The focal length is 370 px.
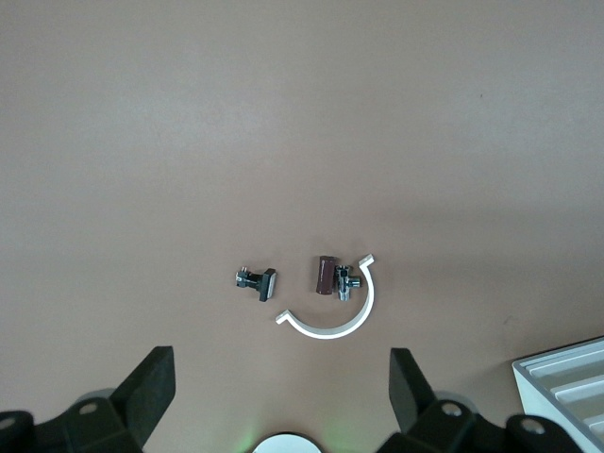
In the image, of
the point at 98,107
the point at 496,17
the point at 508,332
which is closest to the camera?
the point at 496,17

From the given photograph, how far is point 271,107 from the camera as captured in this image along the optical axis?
0.581 m

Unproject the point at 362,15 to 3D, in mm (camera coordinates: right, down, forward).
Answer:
(88, -326, 550)

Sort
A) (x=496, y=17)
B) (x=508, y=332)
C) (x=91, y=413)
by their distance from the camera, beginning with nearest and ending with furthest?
(x=91, y=413) → (x=496, y=17) → (x=508, y=332)

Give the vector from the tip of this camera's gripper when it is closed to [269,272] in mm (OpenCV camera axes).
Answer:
(-50, 9, 460)

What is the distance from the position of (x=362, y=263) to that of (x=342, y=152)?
18.5 centimetres

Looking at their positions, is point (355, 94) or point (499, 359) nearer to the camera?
point (355, 94)

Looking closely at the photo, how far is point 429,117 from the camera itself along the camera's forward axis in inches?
22.68

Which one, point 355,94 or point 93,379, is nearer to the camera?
point 355,94

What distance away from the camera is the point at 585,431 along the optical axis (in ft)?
1.589

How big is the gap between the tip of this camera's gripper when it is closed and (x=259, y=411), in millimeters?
602

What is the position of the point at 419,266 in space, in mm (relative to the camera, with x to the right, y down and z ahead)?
(196, 62, 625)

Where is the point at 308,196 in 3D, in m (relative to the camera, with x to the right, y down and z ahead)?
(0.005, -0.056, 0.608)

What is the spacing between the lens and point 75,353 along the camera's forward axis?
68.0 cm

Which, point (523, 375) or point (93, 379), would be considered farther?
point (93, 379)

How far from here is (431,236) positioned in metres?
0.614

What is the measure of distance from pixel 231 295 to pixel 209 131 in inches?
11.11

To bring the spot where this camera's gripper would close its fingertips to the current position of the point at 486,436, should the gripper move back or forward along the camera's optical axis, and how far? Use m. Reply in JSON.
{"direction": "back", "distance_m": 0.065}

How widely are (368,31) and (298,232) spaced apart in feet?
1.089

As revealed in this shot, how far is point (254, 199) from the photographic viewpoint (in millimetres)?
611

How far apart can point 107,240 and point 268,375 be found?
376 millimetres

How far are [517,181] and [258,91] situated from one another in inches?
17.46

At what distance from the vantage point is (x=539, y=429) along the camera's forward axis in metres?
0.093

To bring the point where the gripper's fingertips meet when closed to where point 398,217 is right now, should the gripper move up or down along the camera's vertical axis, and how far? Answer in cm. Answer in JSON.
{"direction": "up", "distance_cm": 8.4}

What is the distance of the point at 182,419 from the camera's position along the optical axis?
701 millimetres

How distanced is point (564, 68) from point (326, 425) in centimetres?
72.8

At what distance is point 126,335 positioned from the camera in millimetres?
669
